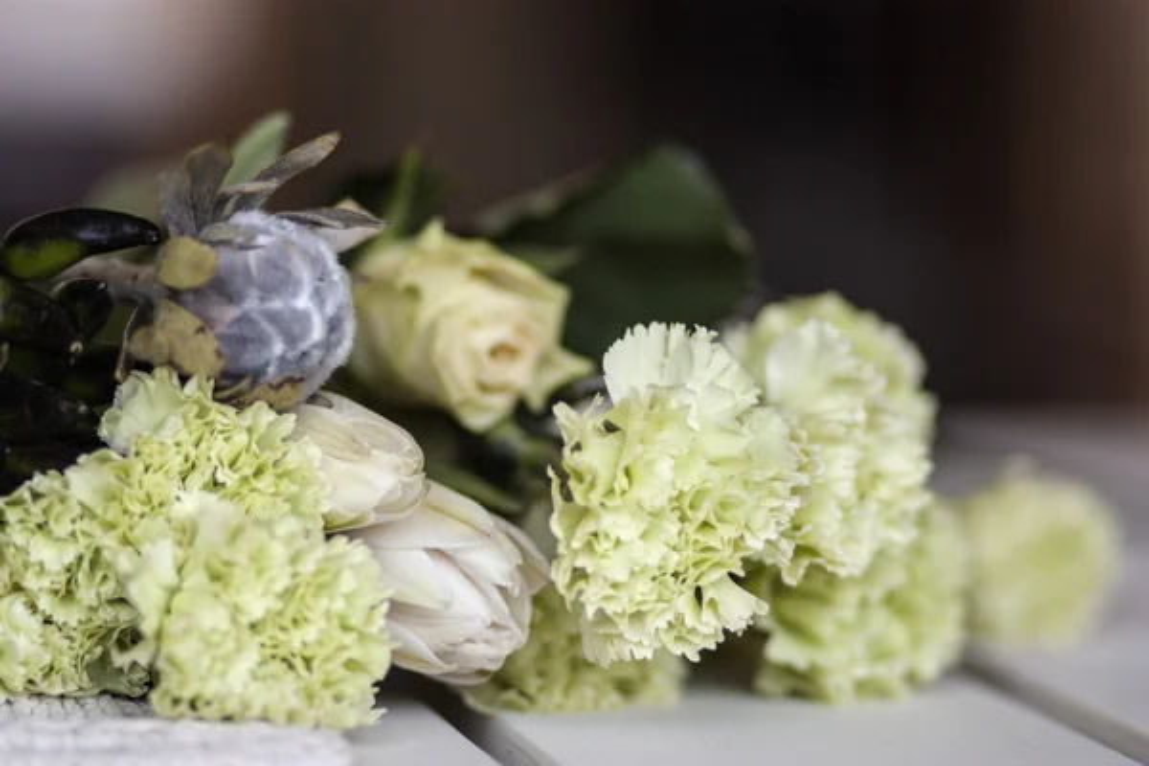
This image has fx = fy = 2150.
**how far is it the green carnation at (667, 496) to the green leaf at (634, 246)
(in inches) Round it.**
7

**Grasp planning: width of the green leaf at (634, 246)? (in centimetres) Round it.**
5

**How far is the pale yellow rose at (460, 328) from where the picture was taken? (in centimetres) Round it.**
48

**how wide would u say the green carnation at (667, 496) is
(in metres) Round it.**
0.06

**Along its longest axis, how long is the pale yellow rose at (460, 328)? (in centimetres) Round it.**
6

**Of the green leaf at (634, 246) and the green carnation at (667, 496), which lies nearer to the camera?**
green carnation

